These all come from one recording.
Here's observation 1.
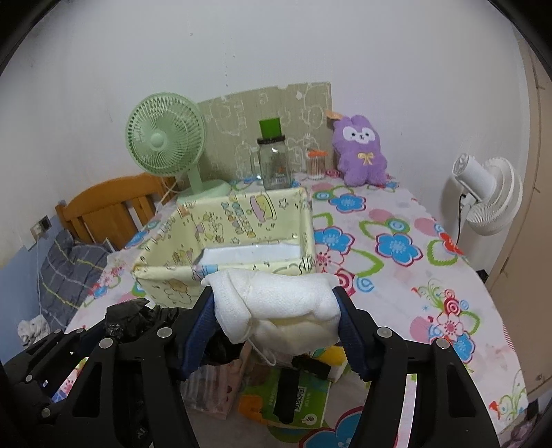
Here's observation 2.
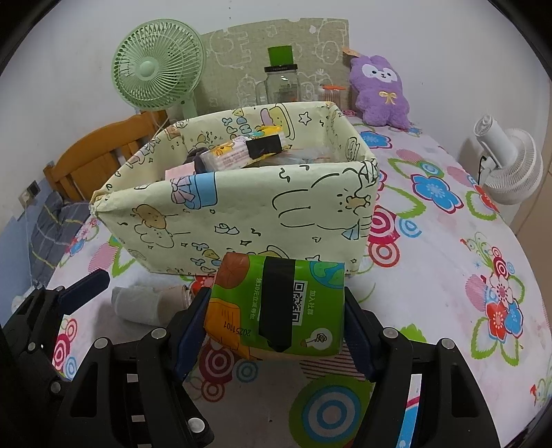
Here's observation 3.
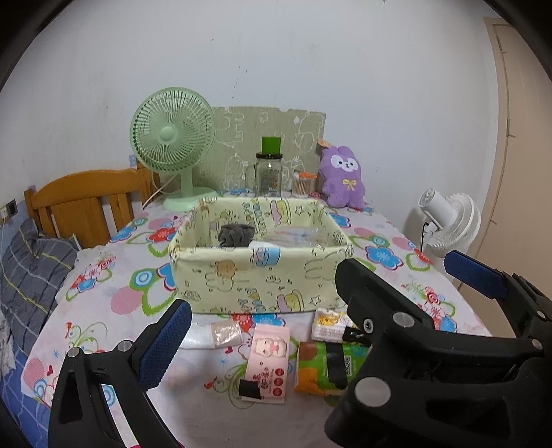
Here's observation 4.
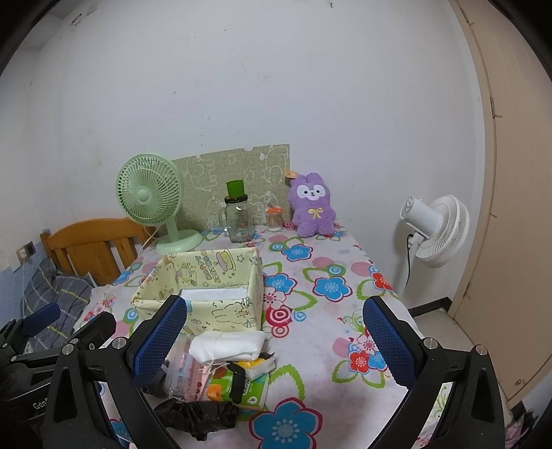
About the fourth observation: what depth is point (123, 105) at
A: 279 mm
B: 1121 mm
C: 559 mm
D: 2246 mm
C
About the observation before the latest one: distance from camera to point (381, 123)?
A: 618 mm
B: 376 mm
A
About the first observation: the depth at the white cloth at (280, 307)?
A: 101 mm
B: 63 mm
A
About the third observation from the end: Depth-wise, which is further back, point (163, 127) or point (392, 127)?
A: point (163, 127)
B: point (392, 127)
A
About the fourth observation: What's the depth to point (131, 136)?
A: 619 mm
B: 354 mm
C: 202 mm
A
